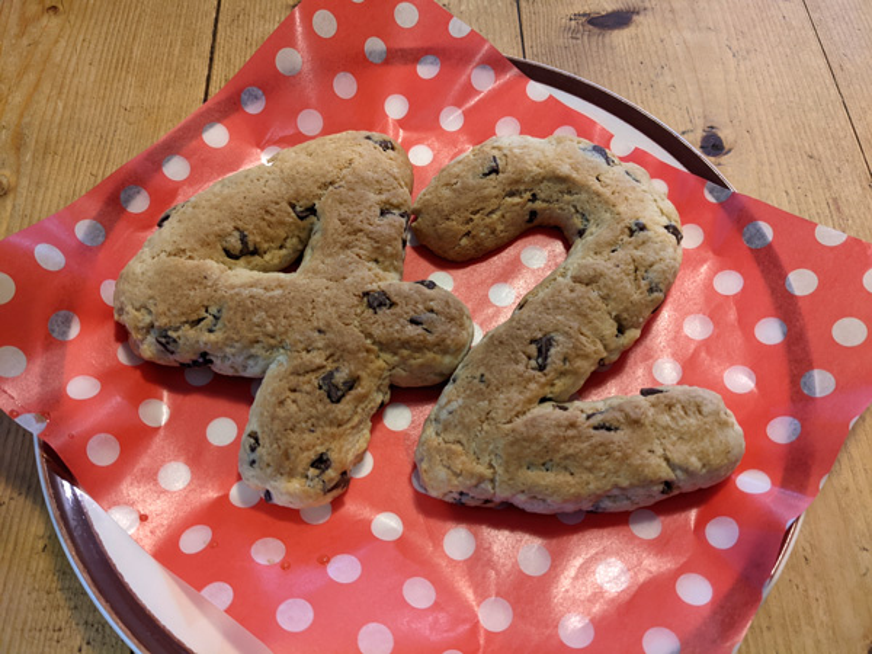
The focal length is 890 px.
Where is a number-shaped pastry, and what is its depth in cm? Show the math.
Pixel: (564, 340)
Edges: (529, 137), (590, 509)
Size in pixels = √((590 - 529)² + (509 - 137)²) = 377 px
Actual size ≈ 13.0 cm
Depth = focal length × actual size / size in pixels = 890 × 13.0 / 377 = 30.7 cm
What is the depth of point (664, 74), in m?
0.410
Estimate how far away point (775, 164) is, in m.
0.386
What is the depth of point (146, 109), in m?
0.395
